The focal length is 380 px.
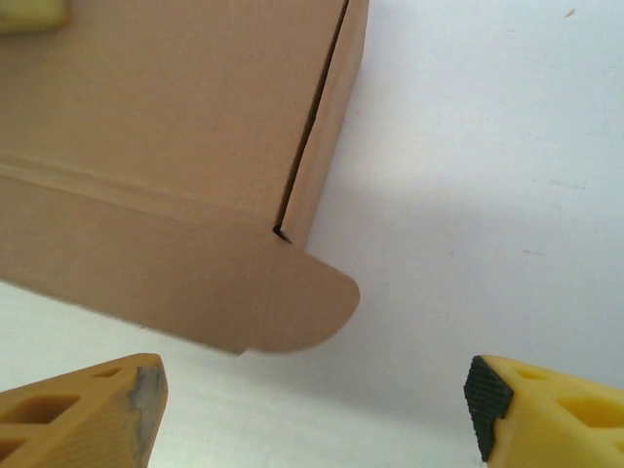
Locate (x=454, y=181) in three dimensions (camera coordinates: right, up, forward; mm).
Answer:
(60, 22, 163)

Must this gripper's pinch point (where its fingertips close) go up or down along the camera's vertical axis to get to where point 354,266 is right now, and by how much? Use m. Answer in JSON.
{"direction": "up", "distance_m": 0.022}

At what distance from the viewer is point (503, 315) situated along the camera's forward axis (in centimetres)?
14.8

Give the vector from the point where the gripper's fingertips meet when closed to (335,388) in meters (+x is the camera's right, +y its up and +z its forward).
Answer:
(0.007, -0.025, 0.054)

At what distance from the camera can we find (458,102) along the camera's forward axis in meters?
0.173

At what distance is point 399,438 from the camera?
0.461 ft

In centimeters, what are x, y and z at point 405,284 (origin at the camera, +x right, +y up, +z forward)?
(3.7, -2.1, 15.5)

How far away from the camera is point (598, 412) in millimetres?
71

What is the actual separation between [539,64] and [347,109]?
9.0cm

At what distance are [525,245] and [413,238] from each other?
44 mm

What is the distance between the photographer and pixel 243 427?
0.482 feet

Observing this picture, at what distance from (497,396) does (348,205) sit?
0.329 ft

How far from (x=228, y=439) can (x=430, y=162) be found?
141mm

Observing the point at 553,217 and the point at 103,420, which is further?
the point at 553,217

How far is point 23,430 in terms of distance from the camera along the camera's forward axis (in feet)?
0.200

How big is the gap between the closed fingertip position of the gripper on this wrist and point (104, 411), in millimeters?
46

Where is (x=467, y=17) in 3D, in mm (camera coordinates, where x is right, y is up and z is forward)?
(75, 105, 184)

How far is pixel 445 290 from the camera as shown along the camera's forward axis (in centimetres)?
15.2

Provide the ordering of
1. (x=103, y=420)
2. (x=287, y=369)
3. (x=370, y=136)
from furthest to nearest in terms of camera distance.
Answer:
(x=370, y=136) → (x=287, y=369) → (x=103, y=420)

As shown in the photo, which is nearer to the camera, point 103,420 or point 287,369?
point 103,420

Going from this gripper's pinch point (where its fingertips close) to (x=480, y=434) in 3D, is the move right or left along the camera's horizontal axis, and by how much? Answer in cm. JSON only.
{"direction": "right", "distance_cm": 3.8}

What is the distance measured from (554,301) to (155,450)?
0.166 m

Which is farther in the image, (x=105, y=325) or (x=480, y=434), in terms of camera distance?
(x=105, y=325)

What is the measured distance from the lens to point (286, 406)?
147 mm

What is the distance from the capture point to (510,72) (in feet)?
0.570

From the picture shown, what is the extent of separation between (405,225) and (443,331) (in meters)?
0.045

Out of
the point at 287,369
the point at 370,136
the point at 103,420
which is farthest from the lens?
the point at 370,136
